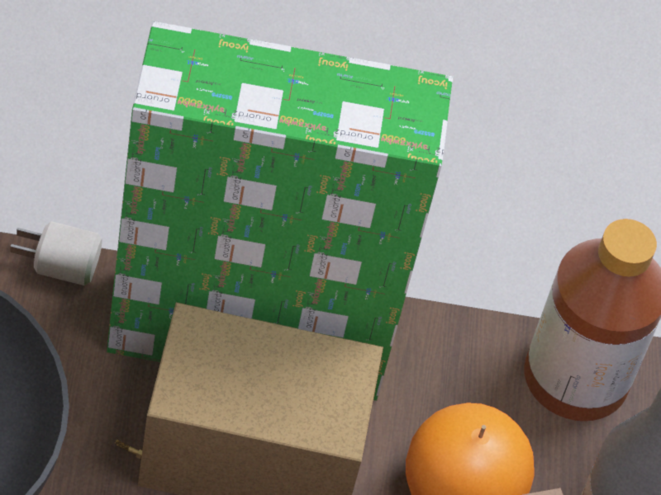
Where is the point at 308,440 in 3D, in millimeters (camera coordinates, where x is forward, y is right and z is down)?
(1300, -12, 103)

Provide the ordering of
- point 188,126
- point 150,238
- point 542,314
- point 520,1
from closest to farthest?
1. point 188,126
2. point 150,238
3. point 542,314
4. point 520,1

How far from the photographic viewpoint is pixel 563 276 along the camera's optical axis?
135.8cm

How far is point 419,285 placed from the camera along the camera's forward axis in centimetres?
235.3

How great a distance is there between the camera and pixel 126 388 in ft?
4.575

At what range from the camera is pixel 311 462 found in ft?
4.286

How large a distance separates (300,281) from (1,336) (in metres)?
0.173

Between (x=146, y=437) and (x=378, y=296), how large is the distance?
0.485 feet

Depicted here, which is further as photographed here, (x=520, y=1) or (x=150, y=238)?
(x=520, y=1)

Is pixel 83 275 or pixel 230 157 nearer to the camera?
pixel 230 157

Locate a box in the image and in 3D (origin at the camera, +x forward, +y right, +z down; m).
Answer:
(273, 188), at (1.263, -0.029, -0.031)

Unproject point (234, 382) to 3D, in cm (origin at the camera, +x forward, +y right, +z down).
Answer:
(131.5, -5.2, 7.3)

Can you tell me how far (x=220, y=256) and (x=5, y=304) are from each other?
0.413ft

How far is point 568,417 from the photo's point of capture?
142.1cm

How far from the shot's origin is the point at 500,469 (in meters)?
1.324

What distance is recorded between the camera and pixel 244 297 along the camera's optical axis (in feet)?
4.412

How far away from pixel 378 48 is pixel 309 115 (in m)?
1.295

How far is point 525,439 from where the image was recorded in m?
1.345

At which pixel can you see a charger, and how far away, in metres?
(63,252), 1.416 metres
